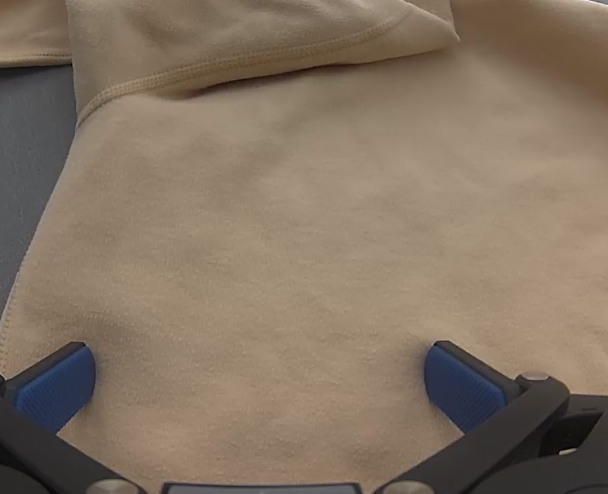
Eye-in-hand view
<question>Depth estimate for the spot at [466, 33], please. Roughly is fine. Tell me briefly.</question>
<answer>Maybe 225mm.</answer>
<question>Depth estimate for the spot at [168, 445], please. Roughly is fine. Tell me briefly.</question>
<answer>Maybe 130mm.</answer>
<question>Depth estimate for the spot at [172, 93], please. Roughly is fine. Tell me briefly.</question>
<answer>Maybe 187mm.</answer>
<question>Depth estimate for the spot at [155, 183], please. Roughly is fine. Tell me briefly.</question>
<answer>Maybe 166mm.</answer>
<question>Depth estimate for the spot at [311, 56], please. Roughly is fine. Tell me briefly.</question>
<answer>Maybe 197mm.</answer>
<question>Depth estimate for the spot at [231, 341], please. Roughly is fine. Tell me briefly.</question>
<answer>Maybe 148mm.</answer>
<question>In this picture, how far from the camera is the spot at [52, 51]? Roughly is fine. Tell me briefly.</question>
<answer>Looks like 215mm.</answer>
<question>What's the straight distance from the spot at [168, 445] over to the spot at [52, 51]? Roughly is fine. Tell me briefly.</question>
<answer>It's about 196mm.</answer>
